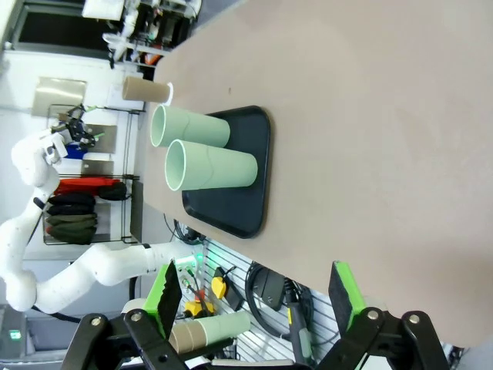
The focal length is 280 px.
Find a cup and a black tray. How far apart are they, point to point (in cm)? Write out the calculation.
Cup: pixel (196, 166), depth ≈ 44.1 cm
Black tray: pixel (233, 210), depth ≈ 59.9 cm
Difference across the image ≈ 9.6 cm
Depth difference = 59.9 - 44.1 = 15.8 cm
Straight-line distance = sqrt(difference across the image^2 + depth difference^2) = sqrt(9.6^2 + 15.8^2) = 18.5 cm
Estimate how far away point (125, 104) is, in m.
3.87
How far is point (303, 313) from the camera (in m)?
0.59
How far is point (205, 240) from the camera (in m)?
0.98
